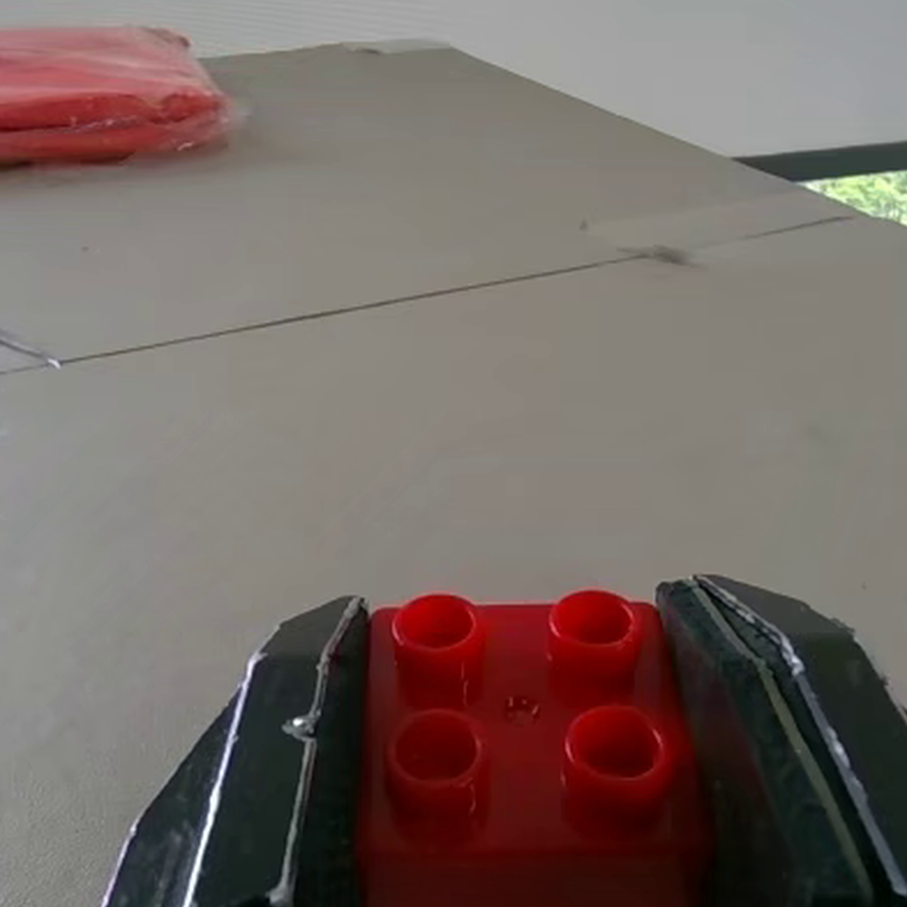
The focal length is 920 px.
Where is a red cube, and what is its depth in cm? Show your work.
Position in the image: (525, 811)
Edges: (362, 828), (703, 818)
Size in pixels = sqrt((703 - 362)**2 + (828 - 818)**2) = 341 px
Physical size ~ 2.8 cm
Depth = focal length * physical size / size in pixels = 920 * 2.8 / 341 = 7.6 cm
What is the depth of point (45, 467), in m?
0.187
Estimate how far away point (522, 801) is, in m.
0.075
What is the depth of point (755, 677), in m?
0.071
